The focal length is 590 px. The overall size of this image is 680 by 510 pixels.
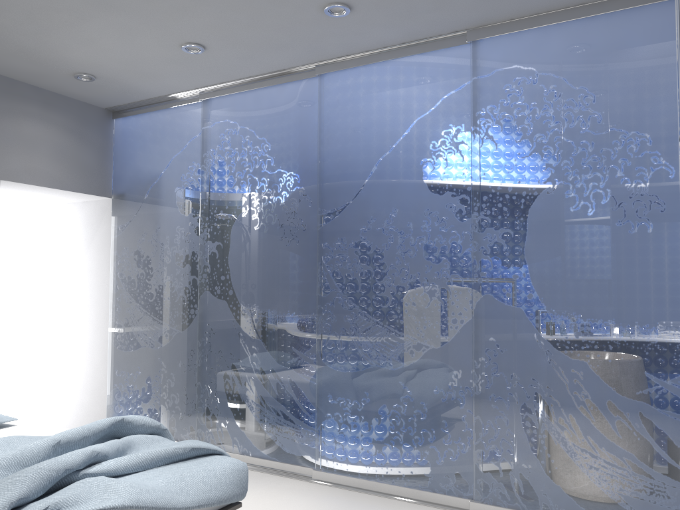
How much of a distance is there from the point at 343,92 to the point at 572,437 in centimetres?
246

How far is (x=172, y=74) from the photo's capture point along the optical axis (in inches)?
164

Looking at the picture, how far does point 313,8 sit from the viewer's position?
3170 millimetres

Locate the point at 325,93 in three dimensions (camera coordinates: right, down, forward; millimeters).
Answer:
(-99, -1071, 3917)

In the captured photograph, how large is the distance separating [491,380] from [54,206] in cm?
426

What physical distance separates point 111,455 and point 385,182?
214cm

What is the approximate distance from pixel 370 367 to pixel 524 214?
1.31m

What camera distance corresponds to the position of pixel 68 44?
144 inches

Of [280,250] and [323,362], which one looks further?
[280,250]

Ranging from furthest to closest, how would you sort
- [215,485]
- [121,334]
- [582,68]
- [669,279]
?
[121,334] > [582,68] > [669,279] > [215,485]

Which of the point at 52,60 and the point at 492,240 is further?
the point at 52,60

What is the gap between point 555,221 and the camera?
123 inches

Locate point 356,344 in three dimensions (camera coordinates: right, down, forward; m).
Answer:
(0.11, 0.56, 3.70)

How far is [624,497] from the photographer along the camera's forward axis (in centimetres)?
289

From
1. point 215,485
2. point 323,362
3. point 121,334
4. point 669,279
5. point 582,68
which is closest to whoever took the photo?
point 215,485

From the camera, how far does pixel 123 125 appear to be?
4.97 metres

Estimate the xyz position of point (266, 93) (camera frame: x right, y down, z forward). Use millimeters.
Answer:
(-522, -1151, 4193)

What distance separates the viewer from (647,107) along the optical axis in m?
2.93

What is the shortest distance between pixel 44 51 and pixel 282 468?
313 cm

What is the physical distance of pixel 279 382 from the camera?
4.01 m

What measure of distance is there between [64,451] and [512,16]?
10.4 ft

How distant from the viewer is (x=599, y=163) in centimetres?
302

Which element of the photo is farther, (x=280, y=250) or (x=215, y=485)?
(x=280, y=250)
